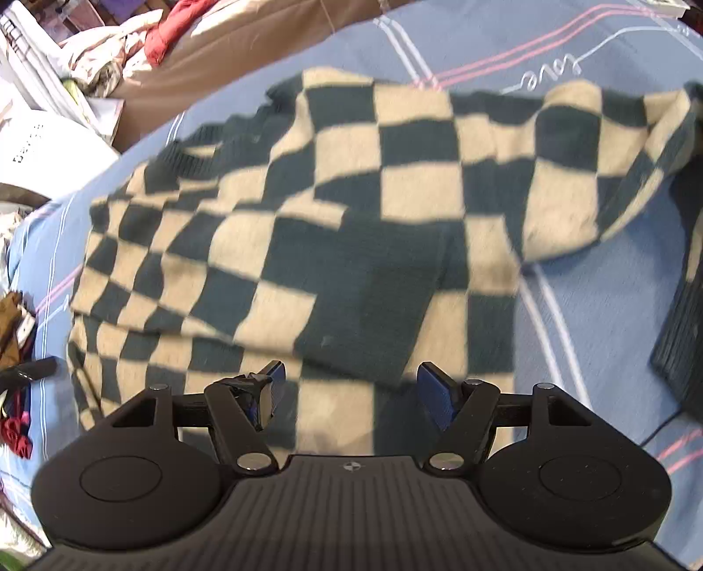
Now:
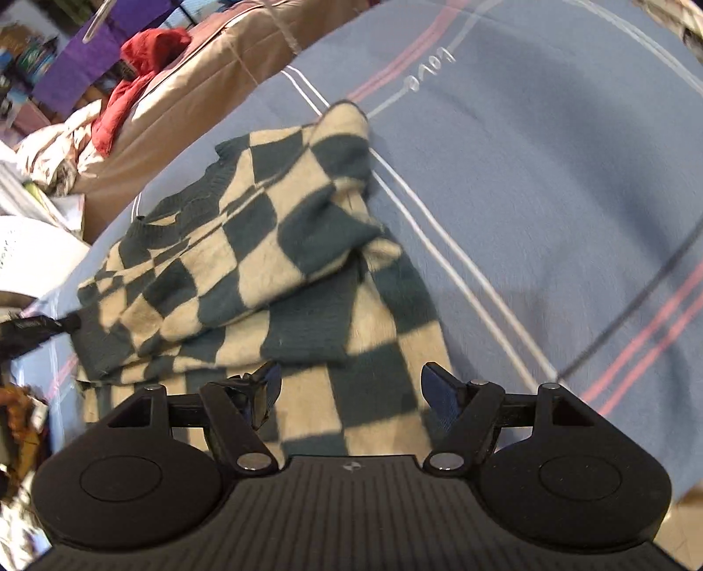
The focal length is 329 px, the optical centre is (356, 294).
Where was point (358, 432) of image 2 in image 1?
hidden
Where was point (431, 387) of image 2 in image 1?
on the gripper
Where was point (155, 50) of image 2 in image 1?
out of view
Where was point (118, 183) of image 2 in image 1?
[162, 97]
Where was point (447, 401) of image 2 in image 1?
on the gripper
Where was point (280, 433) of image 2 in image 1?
hidden
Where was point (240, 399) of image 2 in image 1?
on the gripper
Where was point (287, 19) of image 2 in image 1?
out of view
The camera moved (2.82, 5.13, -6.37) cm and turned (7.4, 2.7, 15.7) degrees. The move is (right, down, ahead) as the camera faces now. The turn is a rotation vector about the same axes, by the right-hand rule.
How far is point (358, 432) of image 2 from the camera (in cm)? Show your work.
In image 1: hidden, so can't triangulate
Depth ≈ 19.4 cm
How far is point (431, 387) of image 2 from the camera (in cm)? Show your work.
In image 1: it moves with the camera, so can't triangulate
Depth ≈ 11.6 cm
